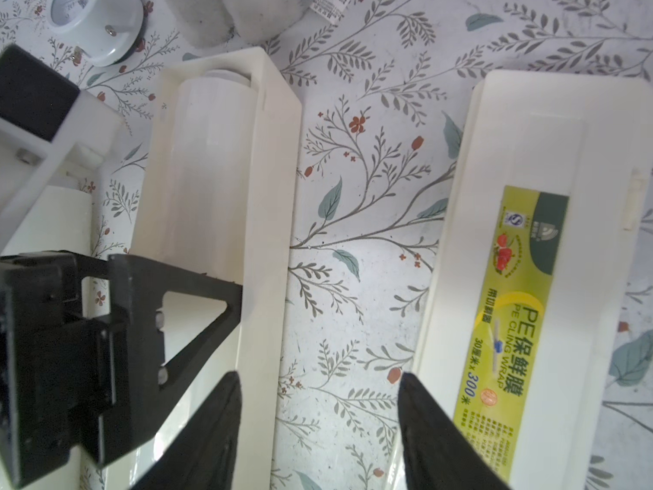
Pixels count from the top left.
How big is the gap between the gripper tips and the plastic wrap roll seen at (212, 151)? Tell me briefly.
Answer:
Distance is 153 mm.
State the lateral offset of the yellow-green label seen at (536, 264) with respect to the gripper tips. Reply in plain English.
Answer:
112 mm to the right to line up with the yellow-green label seen at (536, 264).
What is the up/down distance the TCP must travel in the tool frame to align with the cream-white tray seen at (271, 196)? Tell me briefly.
Answer:
That's 14 mm up, gripper frame.
Measured only along the gripper's pointing direction, how far away from the fingertips is the cream-white tray seen at (271, 196)? Tell me briefly.
Answer:
Roughly 127 mm ahead of the tips.
Is the yellow-green label seen at (536, 264) beyond where the jaws end up after a 30 mm advance along their pointing direction? True or false?
Answer:
true
What is the lateral distance, with direction, from the gripper tips to the cream-white tray seen at (271, 196)? Tell me briefly.
Answer:
About 35 mm to the left, I think.
In the gripper frame, what's the up/down move from the current aim to the yellow-green label seen at (536, 264)? Tell me briefly.
Answer:
Around 4 mm up, I think.
